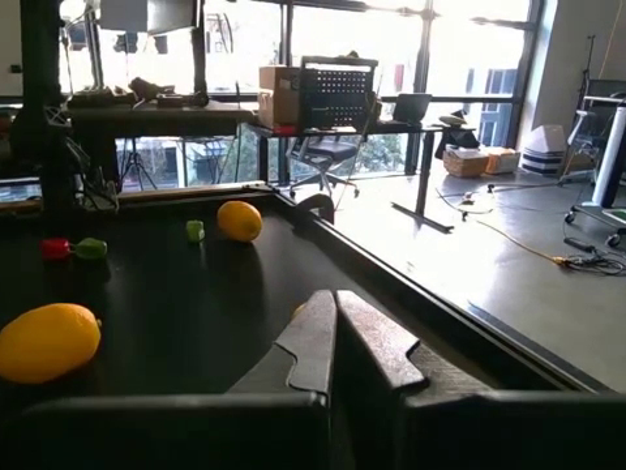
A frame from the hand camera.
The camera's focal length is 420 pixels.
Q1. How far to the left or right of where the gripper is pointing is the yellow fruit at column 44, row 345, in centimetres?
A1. That's 20.2 cm left.

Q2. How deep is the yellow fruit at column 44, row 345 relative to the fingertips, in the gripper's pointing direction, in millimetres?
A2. Close to 170 mm.

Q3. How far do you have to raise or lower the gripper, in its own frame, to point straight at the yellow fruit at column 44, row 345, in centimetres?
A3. The gripper should go 13.1 cm down.

